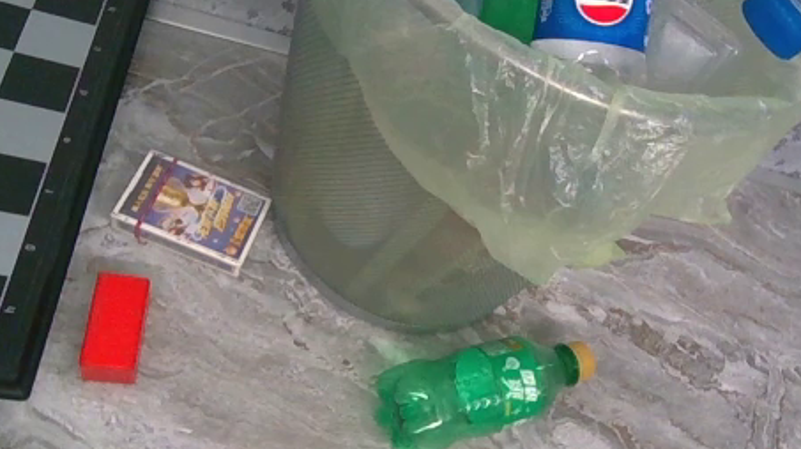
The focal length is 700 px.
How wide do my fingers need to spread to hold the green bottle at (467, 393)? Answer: Around 5.6 centimeters, I'd say.
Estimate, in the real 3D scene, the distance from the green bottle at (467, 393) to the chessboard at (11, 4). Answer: That's roughly 40.0 centimeters.
